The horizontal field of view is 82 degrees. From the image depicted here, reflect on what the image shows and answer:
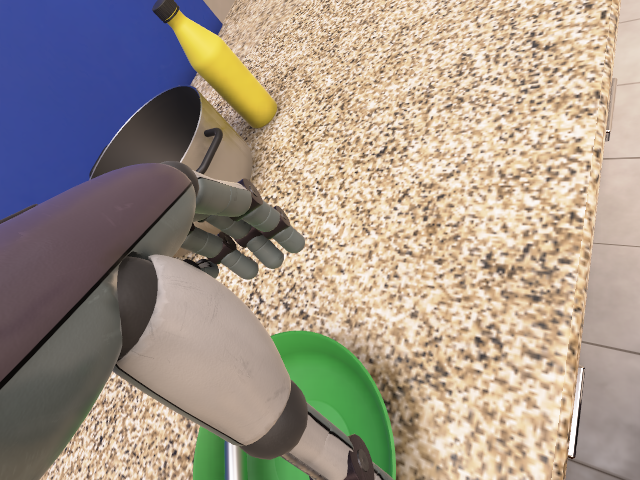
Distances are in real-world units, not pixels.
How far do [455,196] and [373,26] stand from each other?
366 millimetres

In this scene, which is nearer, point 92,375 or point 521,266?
point 92,375

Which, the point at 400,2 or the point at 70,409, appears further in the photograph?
the point at 400,2

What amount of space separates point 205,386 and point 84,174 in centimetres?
78.0

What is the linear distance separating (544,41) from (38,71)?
0.78m

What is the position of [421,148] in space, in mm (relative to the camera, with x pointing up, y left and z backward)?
(108, -120, -433)

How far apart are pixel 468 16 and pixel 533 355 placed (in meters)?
0.44

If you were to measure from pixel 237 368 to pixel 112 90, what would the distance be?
83.3 centimetres

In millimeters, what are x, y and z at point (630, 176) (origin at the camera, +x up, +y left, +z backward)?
(194, -947, -1120)

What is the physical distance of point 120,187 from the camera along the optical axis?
0.302ft

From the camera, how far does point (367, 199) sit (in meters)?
0.44

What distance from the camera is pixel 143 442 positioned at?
462mm

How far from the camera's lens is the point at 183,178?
4.57 inches

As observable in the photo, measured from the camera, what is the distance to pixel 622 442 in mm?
884

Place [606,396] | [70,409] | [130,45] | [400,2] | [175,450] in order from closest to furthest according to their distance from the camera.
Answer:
1. [70,409]
2. [175,450]
3. [400,2]
4. [130,45]
5. [606,396]

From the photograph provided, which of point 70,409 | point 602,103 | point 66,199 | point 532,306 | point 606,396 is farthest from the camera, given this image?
point 606,396

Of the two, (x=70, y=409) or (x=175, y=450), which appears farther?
(x=175, y=450)

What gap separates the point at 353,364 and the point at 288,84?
0.51 meters

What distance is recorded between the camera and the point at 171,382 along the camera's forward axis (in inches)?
3.13

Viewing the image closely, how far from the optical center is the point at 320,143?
0.53 m

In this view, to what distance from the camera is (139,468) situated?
447 millimetres

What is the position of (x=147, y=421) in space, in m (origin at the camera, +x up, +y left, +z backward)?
(-0.234, 0.222, -0.474)

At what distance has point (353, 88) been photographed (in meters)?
0.55
